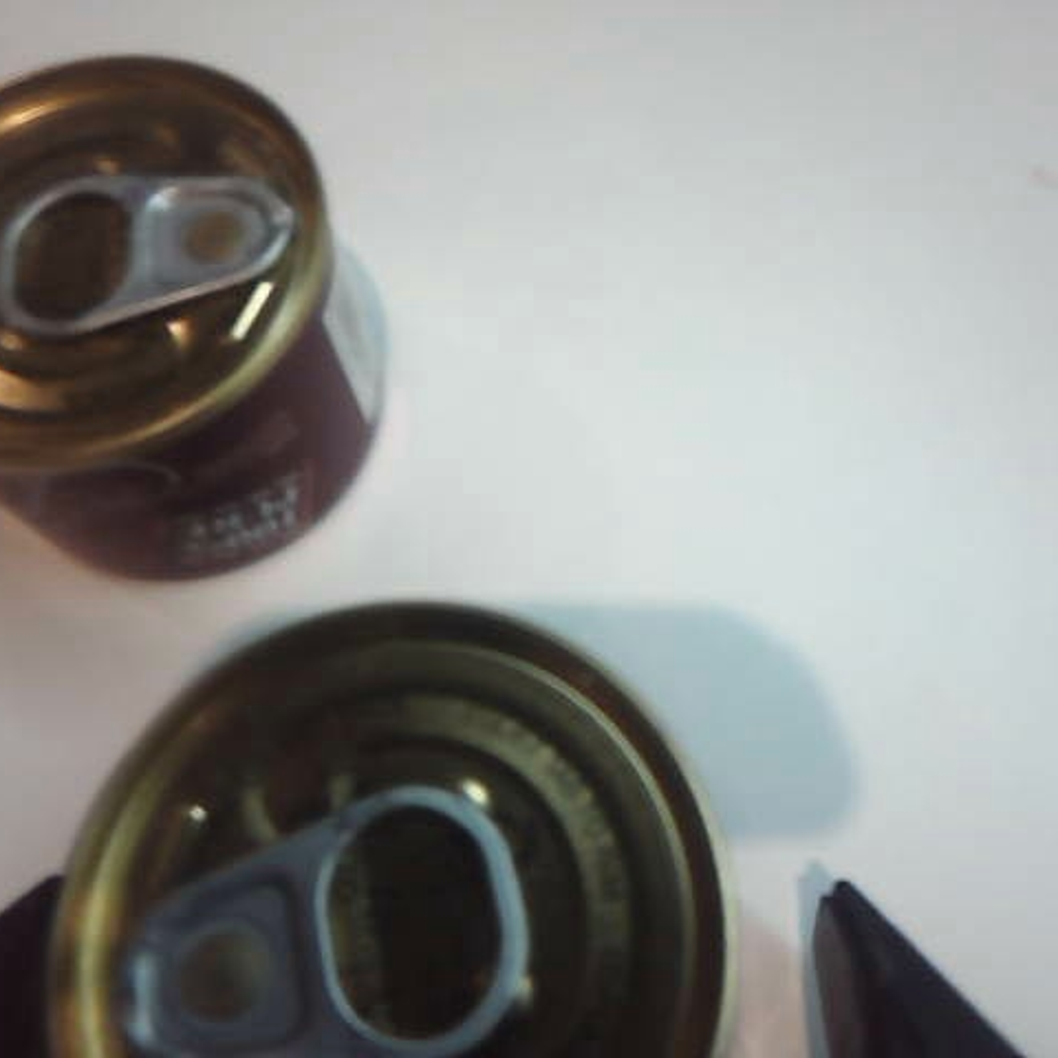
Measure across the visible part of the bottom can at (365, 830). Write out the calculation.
Physical size ≈ 5.2 cm
Edge pixels: (82, 830), (713, 830)
Apparent size = 713 - 82 = 631 px
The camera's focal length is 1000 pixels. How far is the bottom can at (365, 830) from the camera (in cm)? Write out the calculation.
Depth = focal length × physical size / apparent size = 1000 × 5.2 / 631 = 8.2 cm
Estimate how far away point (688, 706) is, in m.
0.125
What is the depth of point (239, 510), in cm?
11.9
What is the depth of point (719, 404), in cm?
14.2
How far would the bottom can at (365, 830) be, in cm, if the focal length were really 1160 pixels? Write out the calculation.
Depth = focal length × physical size / apparent size = 1160 × 5.2 / 631 = 9.6 cm
